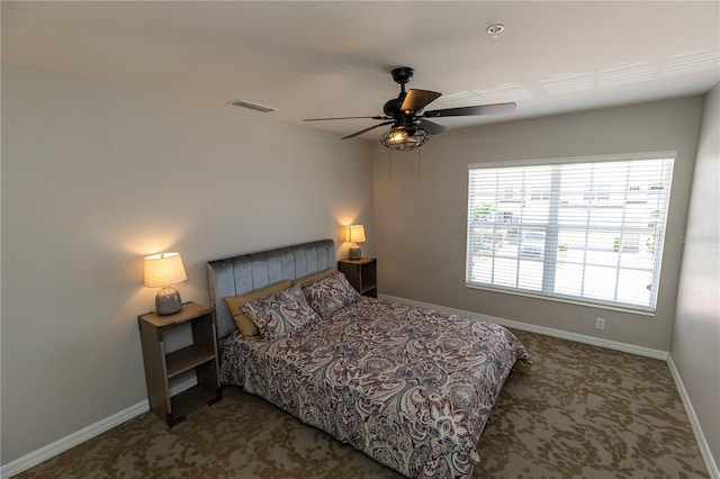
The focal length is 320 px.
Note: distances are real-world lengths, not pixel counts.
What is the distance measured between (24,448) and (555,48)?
4.23 metres

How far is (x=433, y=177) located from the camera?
450cm

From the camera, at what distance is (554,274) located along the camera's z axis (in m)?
3.86

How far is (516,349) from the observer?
2959 millimetres

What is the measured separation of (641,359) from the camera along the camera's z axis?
132 inches

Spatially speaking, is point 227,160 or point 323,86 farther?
point 227,160

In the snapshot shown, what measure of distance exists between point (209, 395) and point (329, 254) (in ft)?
6.68

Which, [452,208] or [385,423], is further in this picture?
[452,208]

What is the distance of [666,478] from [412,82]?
10.2ft

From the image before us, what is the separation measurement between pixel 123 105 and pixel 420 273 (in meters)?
3.94

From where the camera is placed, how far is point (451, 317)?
3.21 meters

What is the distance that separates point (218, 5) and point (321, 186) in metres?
2.79

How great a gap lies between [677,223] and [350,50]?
351 cm

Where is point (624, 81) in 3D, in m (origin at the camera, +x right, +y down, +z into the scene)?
(2.08, -1.24, 2.51)

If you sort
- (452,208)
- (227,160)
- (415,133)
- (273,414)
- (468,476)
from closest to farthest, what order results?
(468,476)
(415,133)
(273,414)
(227,160)
(452,208)

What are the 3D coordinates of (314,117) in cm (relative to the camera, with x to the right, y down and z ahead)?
(-48, -129, 338)

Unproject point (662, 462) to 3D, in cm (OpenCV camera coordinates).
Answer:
(198, 147, 210)

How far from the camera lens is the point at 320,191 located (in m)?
4.16

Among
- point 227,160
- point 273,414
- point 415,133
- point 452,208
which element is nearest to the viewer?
point 415,133

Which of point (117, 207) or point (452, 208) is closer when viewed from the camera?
point (117, 207)

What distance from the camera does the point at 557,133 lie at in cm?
358

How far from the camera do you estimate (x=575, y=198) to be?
362 cm

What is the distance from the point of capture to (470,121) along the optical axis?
3.80 m
